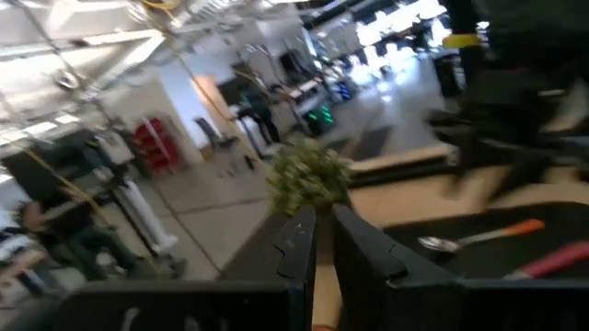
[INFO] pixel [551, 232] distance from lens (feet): 1.4
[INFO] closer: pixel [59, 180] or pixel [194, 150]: pixel [59, 180]
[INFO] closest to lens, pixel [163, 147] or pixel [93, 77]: pixel [93, 77]
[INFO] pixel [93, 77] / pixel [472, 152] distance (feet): 19.0
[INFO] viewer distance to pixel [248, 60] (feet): 18.0
